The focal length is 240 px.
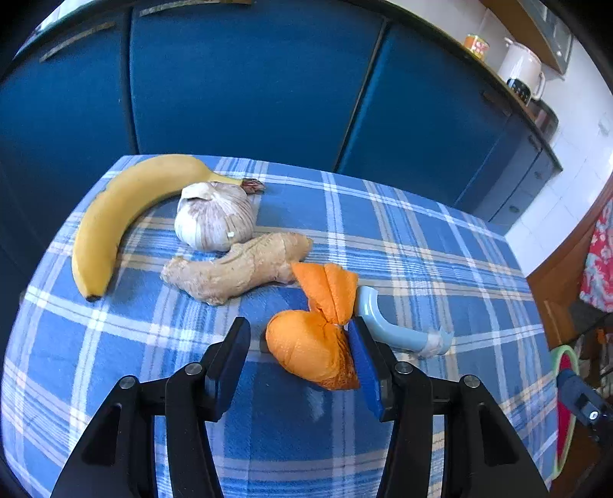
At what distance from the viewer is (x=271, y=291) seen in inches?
5.60

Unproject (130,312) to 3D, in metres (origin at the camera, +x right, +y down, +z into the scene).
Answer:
(-0.103, 0.031, 0.113)

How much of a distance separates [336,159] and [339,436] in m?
0.445

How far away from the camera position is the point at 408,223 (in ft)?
0.697

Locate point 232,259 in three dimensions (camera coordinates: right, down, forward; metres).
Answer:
(-0.038, -0.001, 0.128)

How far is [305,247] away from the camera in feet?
0.478

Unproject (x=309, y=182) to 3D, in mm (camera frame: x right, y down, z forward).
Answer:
(8, -76, 215)

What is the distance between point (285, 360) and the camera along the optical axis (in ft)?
0.338

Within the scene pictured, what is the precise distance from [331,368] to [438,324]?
0.339 feet

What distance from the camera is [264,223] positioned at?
0.173m

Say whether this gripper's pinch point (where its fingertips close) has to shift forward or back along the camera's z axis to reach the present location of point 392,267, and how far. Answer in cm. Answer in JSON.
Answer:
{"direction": "forward", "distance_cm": 4.1}

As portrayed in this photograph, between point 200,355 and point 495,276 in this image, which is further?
point 495,276

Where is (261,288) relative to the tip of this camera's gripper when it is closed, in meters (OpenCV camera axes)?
(-0.024, -0.019, 0.012)

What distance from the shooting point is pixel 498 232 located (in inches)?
10.70

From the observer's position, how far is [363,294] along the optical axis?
13.5 cm

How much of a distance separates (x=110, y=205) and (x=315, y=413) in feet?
0.600

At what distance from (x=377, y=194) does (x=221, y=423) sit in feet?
0.771

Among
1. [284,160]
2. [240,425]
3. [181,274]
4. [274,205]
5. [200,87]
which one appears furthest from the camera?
[284,160]

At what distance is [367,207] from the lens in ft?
0.689

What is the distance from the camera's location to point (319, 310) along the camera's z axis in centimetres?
11.9

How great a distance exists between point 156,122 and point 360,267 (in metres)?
0.366

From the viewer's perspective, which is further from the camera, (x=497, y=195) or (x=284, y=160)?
(x=497, y=195)

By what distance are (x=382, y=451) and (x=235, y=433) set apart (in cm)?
8.1

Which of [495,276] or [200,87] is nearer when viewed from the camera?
[495,276]

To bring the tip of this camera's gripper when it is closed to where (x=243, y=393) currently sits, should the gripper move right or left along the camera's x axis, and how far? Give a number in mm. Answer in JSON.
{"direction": "left", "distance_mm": 29}

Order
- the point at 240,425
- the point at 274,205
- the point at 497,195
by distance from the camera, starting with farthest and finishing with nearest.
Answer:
the point at 497,195
the point at 274,205
the point at 240,425

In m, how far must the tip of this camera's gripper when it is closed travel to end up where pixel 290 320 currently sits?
0.024
